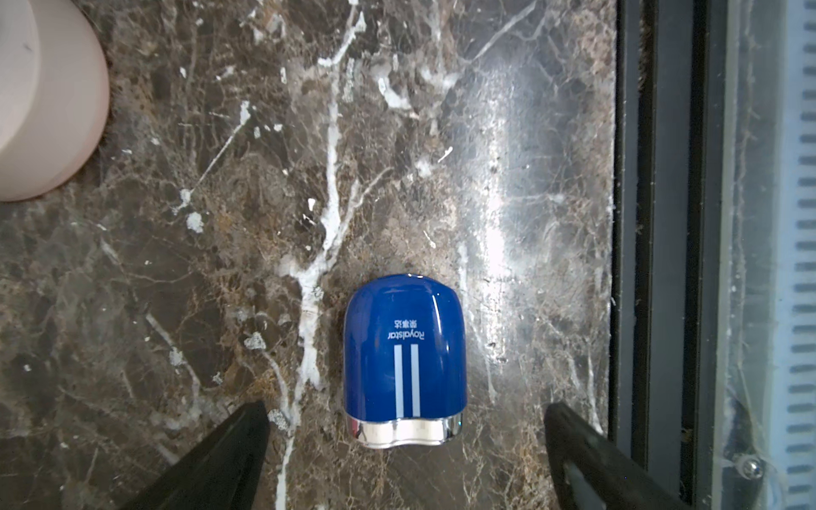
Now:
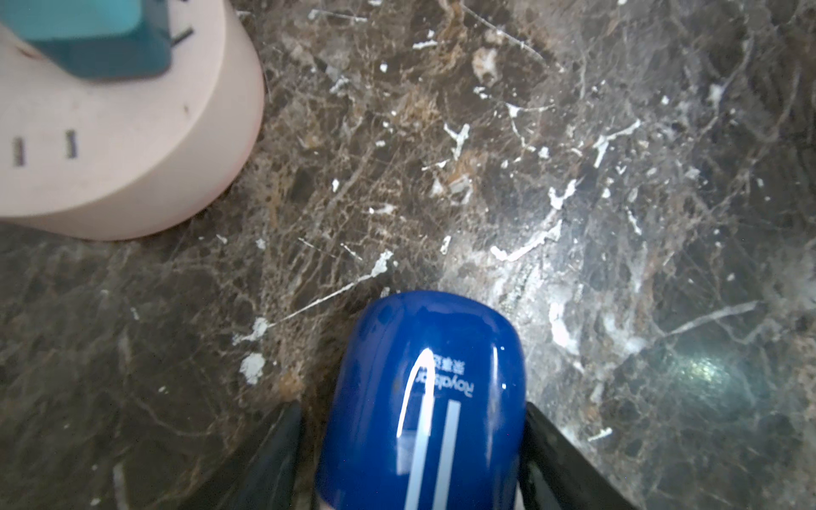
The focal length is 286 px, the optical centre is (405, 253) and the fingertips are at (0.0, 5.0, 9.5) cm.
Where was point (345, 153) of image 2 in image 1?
[177, 43]
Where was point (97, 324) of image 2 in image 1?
[82, 244]
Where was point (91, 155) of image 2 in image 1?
out of view
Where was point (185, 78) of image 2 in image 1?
[11, 24]
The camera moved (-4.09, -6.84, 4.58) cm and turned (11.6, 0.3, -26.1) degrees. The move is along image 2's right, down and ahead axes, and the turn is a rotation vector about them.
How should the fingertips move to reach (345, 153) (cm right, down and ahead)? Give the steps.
Match in image 1: (177, 43)
Lens distortion: small
Corrected for the turn = (177, 43) rotated by (-11.6, -0.3, 26.1) degrees = (295, 55)
Disparity in y = 55 - 153 = -98 px
Pixels from centre = 55 - 253 = -198 px
Depth = (focal length × move down - pixels from centre × move ahead) / disparity = (286 × (-6.84) - (-198) × 4.58) / (-98) = (-1956.24 - (-906.84)) / (-98) = -1049.4 / (-98) = 10.7 cm
Right of the camera ≈ -2.2 cm
Down from the camera ≈ -3.5 cm
From the fingertips = (right, down, depth) - fingertips = (-2.2, -3.5, 10.7) - (0.0, 5.0, 9.5) = (-2.2, -8.5, 1.2) cm
Would the fingertips close on that exact spot? no
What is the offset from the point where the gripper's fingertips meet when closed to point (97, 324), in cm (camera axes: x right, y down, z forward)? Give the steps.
Match in image 1: (82, 244)
Lens distortion: small
Corrected for the turn = (82, 244) rotated by (-11.6, -0.3, 26.1) degrees = (114, 162)
Disparity in y = 162 - 324 = -162 px
Pixels from centre = 162 - 253 = -91 px
Depth = (focal length × move down - pixels from centre × move ahead) / disparity = (286 × (-6.84) - (-91) × 4.58) / (-162) = (-1956.24 - (-416.78)) / (-162) = -1539.46 / (-162) = 9.5 cm
Right of the camera ≈ -10.3 cm
Down from the camera ≈ 2.2 cm
From the fingertips = (right, down, depth) - fingertips = (-10.3, 2.2, 9.5) - (0.0, 5.0, 9.5) = (-10.3, -2.8, 0.0) cm
Would the fingertips close on that exact spot? no
